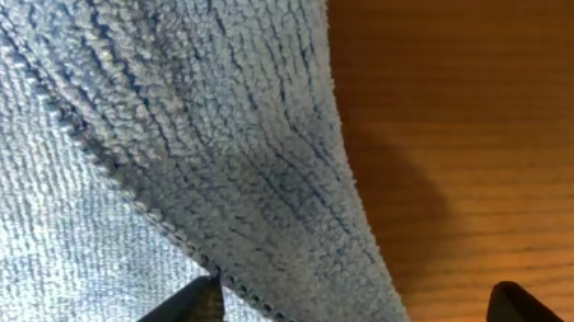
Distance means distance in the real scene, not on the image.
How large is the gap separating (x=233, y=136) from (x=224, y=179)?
0.038ft

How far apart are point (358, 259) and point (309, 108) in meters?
0.043

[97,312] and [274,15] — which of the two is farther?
[97,312]

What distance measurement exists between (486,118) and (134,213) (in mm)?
100

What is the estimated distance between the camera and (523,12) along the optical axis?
0.419 feet

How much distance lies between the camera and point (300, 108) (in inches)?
5.14

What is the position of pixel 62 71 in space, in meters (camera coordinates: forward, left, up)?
(0.128, 0.054, 0.022)

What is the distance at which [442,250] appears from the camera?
0.141 metres

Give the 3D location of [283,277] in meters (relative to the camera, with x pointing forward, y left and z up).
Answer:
(0.133, 0.000, -0.031)

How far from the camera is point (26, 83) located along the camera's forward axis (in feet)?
0.426

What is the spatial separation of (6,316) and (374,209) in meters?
0.106

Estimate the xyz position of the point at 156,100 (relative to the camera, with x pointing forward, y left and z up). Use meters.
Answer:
(0.130, 0.033, 0.016)

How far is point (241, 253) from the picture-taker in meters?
0.133

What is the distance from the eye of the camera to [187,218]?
0.134 m

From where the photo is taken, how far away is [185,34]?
0.129m

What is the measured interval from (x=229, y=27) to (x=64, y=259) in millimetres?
77

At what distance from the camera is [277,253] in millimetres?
134

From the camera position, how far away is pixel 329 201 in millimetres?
134

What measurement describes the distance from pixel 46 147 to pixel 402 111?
93 millimetres
